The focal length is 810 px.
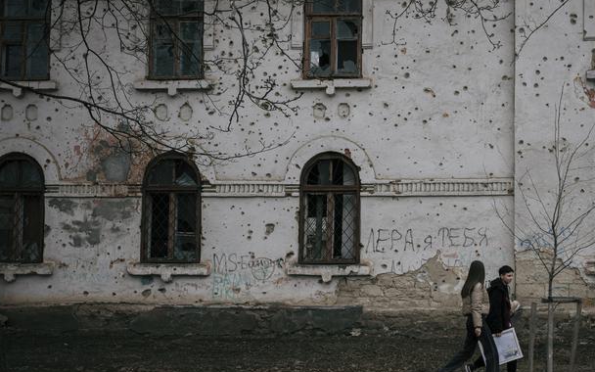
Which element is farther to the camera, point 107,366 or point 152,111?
point 152,111

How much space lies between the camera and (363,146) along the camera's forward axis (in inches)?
553

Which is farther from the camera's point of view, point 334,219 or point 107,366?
point 334,219

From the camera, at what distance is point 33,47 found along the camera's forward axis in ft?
49.3

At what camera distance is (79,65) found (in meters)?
14.7

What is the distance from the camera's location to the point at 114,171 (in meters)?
14.6

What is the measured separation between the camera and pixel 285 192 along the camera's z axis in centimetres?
1415

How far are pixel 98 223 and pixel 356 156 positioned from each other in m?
4.69

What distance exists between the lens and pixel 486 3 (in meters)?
14.0

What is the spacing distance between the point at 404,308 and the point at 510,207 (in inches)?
98.0

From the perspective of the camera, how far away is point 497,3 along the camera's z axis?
13860 mm

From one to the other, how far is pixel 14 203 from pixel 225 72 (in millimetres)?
4453

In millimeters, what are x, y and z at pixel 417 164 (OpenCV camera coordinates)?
(2054, -362, 13878)

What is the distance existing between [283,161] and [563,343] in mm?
5594

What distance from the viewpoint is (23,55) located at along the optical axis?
15.2 m

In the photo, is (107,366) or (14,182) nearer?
(107,366)

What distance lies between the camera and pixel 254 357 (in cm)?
1240

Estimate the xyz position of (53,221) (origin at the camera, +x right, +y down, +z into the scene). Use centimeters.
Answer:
(-429, 63, 1466)

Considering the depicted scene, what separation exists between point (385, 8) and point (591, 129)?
13.4 ft

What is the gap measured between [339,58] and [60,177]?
5.35 m

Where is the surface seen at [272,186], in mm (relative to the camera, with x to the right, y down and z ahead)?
(-429, 10, 14173)
